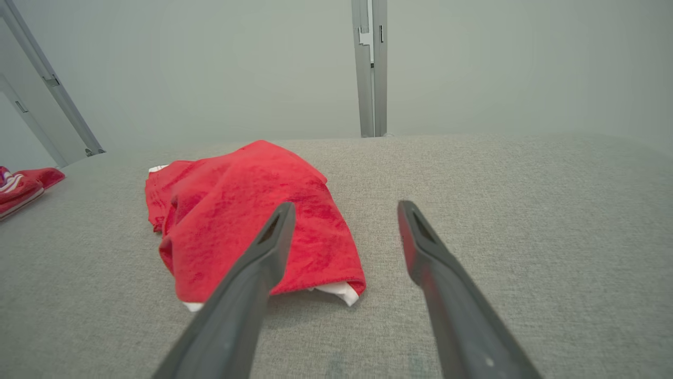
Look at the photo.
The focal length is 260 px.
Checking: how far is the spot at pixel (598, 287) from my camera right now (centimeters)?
The depth is 17.5 cm.
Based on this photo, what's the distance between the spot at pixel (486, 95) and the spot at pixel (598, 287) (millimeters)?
Somewhere around 561 mm.
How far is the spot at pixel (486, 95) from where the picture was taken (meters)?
0.619 m.
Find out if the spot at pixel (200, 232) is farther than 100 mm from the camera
Yes
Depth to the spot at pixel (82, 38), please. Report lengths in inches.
I'd say 27.6 in.
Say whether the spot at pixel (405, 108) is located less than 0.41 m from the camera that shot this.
No
